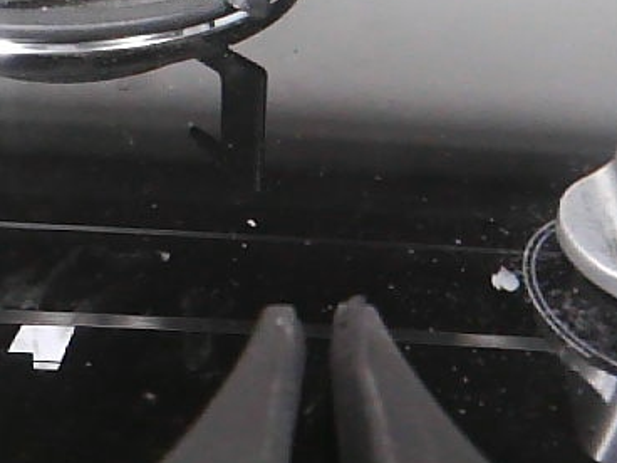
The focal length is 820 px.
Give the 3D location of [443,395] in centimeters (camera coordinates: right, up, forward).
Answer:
(2.6, -3.1, 16.4)

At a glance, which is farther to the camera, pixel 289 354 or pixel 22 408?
pixel 22 408

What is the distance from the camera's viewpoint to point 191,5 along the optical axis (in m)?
0.263

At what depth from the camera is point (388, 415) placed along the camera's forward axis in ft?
0.267

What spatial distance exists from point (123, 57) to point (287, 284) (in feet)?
0.365

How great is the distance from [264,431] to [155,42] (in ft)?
0.654

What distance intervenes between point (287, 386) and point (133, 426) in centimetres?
7.5

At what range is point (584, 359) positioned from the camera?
0.565 feet

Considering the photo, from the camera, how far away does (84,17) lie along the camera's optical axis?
0.253 metres

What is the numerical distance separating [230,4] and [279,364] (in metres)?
0.193

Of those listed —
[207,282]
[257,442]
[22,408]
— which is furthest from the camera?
[207,282]

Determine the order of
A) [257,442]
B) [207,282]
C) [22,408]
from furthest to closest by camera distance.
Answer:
[207,282], [22,408], [257,442]

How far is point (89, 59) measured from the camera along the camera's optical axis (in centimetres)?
25.4

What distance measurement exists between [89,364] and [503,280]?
90 millimetres

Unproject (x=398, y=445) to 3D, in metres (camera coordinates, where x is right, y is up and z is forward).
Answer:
(0.008, -0.019, 0.076)

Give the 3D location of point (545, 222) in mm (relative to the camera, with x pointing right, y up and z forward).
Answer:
(59, 2, 205)

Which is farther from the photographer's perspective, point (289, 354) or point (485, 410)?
point (485, 410)

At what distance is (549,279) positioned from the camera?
7.44 inches

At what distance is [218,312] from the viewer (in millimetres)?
178

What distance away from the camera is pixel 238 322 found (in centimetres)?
17.5

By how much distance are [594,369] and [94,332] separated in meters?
0.101

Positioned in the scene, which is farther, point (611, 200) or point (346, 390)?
point (611, 200)

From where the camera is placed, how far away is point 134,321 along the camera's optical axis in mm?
177
